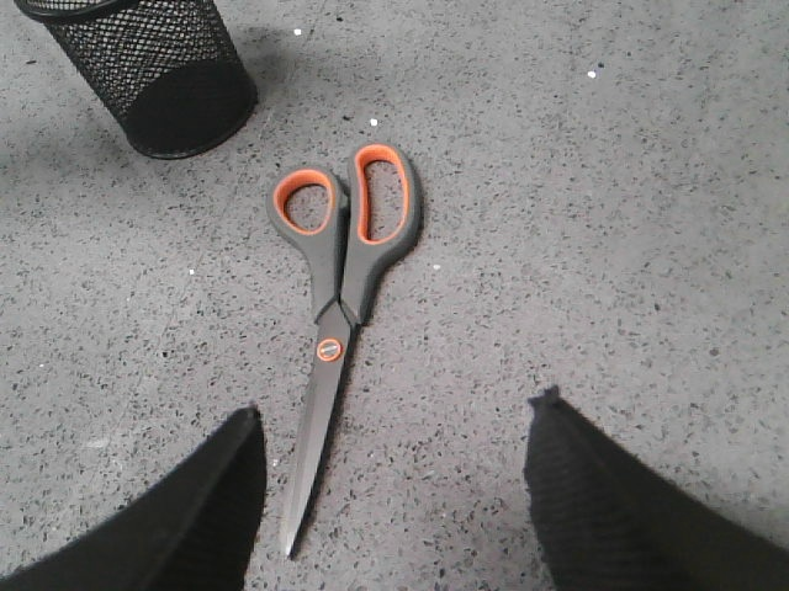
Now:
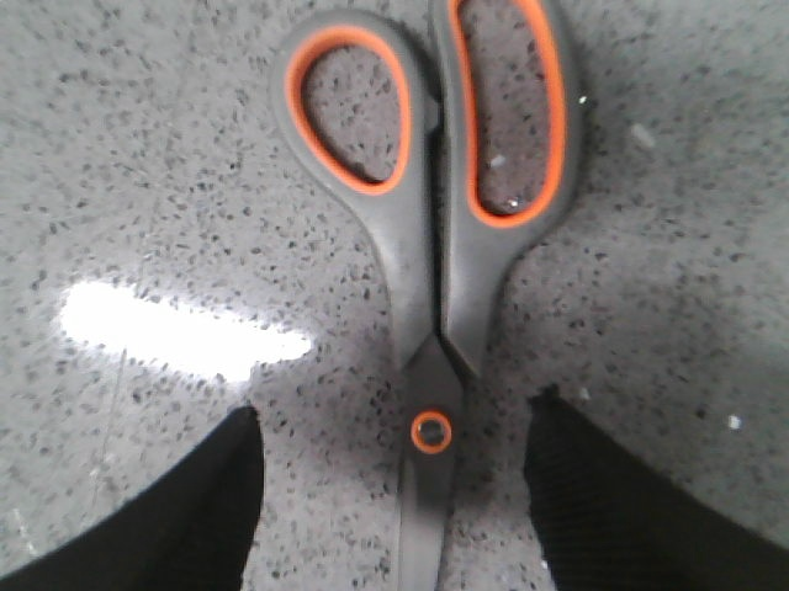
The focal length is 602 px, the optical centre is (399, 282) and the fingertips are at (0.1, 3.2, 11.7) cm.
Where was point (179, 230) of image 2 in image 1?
[210, 269]
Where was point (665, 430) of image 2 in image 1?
[475, 355]
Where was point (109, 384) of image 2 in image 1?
[151, 347]
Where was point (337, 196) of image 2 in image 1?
[292, 238]
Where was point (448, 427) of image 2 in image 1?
[338, 346]
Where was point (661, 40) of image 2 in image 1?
[465, 173]
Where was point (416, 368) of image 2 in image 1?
[323, 317]
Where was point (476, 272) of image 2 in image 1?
[359, 266]
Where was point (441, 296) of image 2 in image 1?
[342, 281]
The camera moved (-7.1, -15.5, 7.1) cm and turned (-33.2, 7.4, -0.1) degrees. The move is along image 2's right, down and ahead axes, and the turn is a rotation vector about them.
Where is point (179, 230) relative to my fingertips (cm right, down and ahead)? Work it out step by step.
Match in image 1: (210, 269)
Lens distortion: small
With the camera's turn undone = (210, 269) rotated by (33.2, -7.4, 0.1) degrees = (65, -146)
Shift in y = -146 - 230 = -376 px
Pixels from centre = -146 - 282 = -428 px
Depth = (focal length * move down - pixels from centre * move ahead) / shift = (602 * (-15.5) - (-428) * 7.1) / (-376) = (-9331 - (-3038.8)) / (-376) = -6292.2 / (-376) = 16.7 cm
Right of the camera = (x - centre x) * depth / focal length = (179 - 399) * 16.7 / 602 = -6.1 cm
Down from the camera = (y - centre y) * depth / focal length = (230 - 282) * 16.7 / 602 = -1.4 cm
From the fingertips = (right, down, depth) - fingertips = (-6.1, -1.4, 16.7) - (0.1, 3.2, 11.7) = (-6.2, -4.6, 5.0) cm
Would the fingertips close on that exact spot? no
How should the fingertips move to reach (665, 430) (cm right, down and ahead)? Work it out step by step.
Match in image 1: (475, 355)
Lens distortion: small
With the camera's turn undone = (475, 355) rotated by (33.2, -7.4, 0.1) degrees = (399, -15)
Shift in y = -15 - 430 = -445 px
Pixels from centre = -15 - 282 = -297 px
Depth = (focal length * move down - pixels from centre * move ahead) / shift = (602 * (-15.5) - (-297) * 7.1) / (-445) = (-9331 - (-2108.7)) / (-445) = -7222.3 / (-445) = 16.2 cm
Right of the camera = (x - centre x) * depth / focal length = (665 - 399) * 16.2 / 602 = 7.2 cm
Down from the camera = (y - centre y) * depth / focal length = (430 - 282) * 16.2 / 602 = 4.0 cm
From the fingertips = (right, down, depth) - fingertips = (7.2, 4.0, 16.2) - (0.1, 3.2, 11.7) = (7.1, 0.8, 4.5) cm
Would the fingertips close on that exact spot? no
